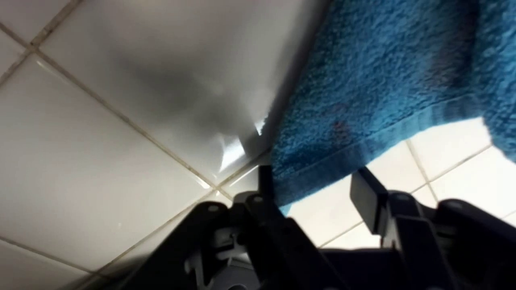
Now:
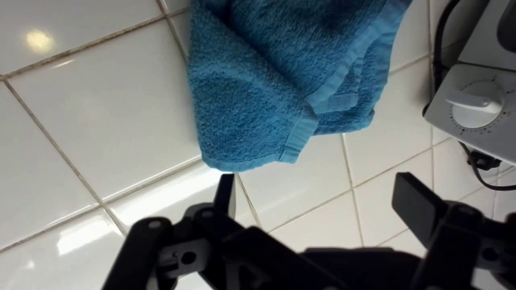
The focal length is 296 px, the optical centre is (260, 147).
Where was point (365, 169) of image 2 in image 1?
out of view
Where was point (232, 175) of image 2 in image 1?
on the gripper
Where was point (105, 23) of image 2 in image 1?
out of view
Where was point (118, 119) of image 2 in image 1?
out of view
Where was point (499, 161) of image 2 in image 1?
out of view
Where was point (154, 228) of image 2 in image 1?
on the gripper
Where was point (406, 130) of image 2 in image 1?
out of view
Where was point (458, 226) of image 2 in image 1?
on the gripper
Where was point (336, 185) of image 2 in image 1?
out of view
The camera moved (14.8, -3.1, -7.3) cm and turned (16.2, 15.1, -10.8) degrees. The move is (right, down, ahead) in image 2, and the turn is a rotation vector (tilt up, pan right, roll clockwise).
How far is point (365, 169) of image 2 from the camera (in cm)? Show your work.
In image 1: out of view, so can't triangulate
Depth ~ 32.7 cm
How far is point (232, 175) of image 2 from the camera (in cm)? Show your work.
In image 1: it moves with the camera, so can't triangulate
Depth ~ 15.1 cm
